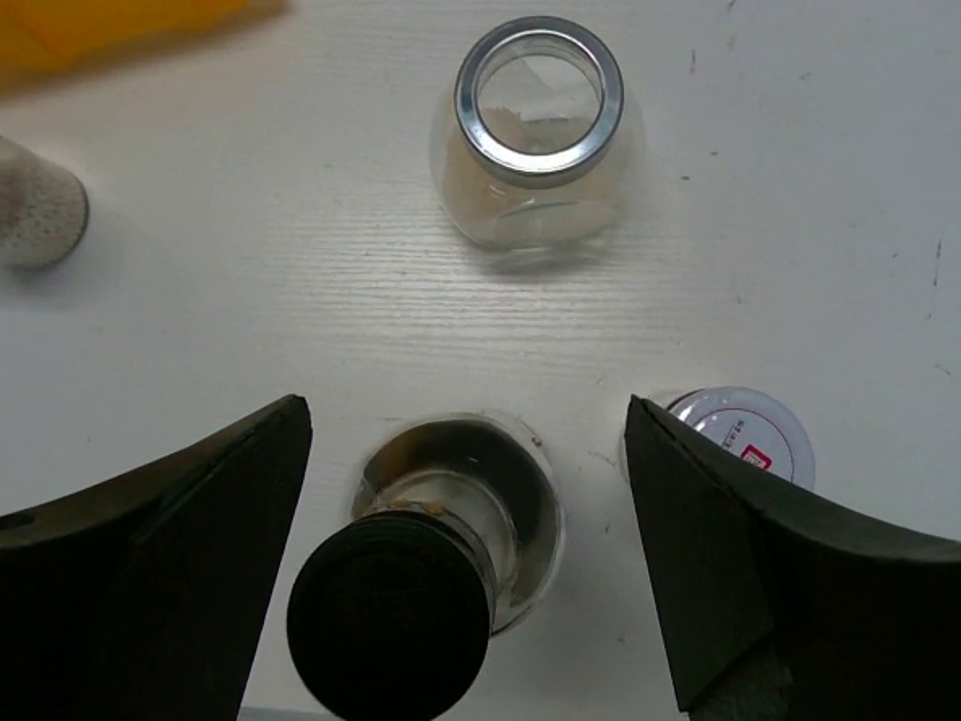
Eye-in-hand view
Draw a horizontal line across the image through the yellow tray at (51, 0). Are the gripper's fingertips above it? No.
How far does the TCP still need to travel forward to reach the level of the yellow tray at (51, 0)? 26.4 cm more.
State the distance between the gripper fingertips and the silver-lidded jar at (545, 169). I estimate 13.5 cm.
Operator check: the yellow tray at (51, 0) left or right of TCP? Left, no doubt.
